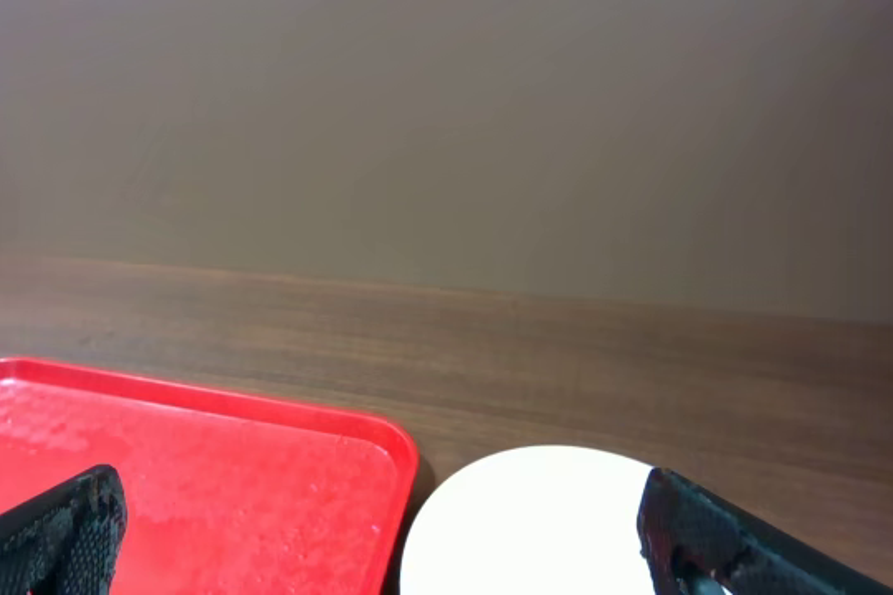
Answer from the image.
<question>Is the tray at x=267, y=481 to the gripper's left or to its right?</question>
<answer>Left.</answer>
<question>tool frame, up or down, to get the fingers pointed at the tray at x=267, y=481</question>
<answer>Down.</answer>
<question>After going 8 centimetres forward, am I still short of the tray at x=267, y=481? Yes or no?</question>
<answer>Yes.</answer>
